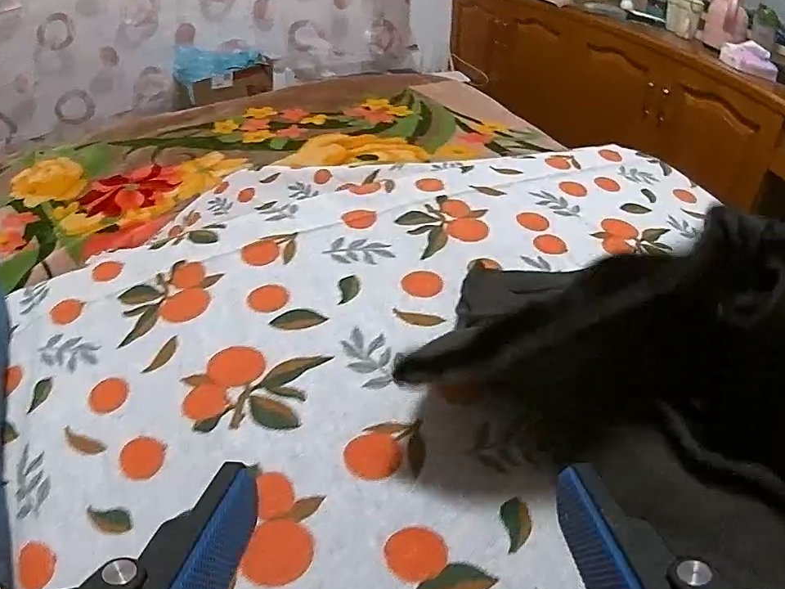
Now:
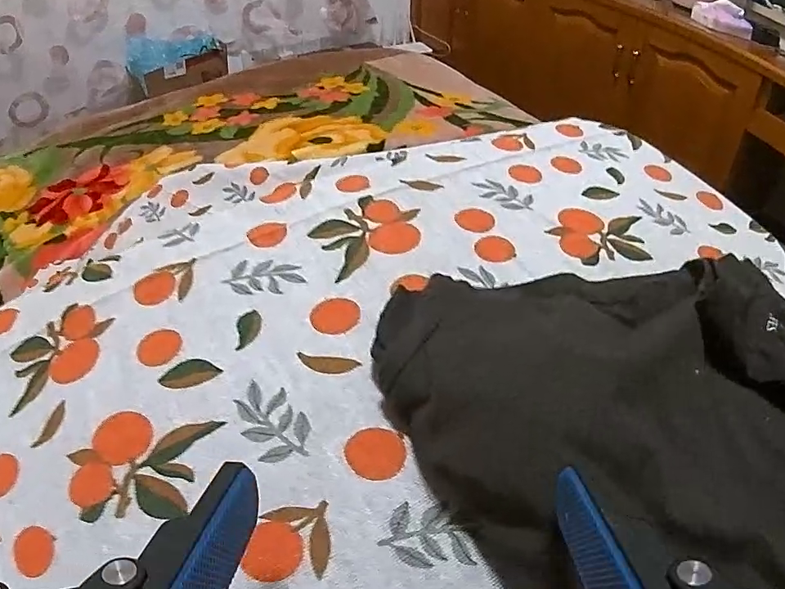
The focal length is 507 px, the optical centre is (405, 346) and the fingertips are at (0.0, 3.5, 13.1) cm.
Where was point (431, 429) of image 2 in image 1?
[506, 372]
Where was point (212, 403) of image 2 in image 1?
[319, 342]
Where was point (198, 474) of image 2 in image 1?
[308, 396]
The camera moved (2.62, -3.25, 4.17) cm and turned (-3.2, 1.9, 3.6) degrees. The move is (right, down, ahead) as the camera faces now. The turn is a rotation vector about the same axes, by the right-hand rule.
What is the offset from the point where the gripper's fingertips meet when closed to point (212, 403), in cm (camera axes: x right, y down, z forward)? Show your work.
In image 1: (319, 342)
Lens distortion: too large to triangulate
Estimated depth ≈ 17.9 cm
Right of the camera ≈ -7.2 cm
Down from the camera ≈ 2.1 cm
From the fingertips = (right, down, depth) - fingertips = (-7.2, 2.1, 17.9) - (0.0, 3.5, 13.1) = (-7.2, -1.4, 4.8) cm
Would closing now pinch that exact spot? no
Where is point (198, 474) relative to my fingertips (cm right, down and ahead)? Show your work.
In image 1: (308, 396)
Lens distortion: too large to triangulate
Estimated depth ≈ 16.0 cm
Right of the camera ≈ -7.1 cm
Down from the camera ≈ 4.4 cm
From the fingertips = (right, down, depth) - fingertips = (-7.1, 4.4, 16.0) - (0.0, 3.5, 13.1) = (-7.1, 0.9, 2.9) cm
Would closing now pinch that exact spot? no
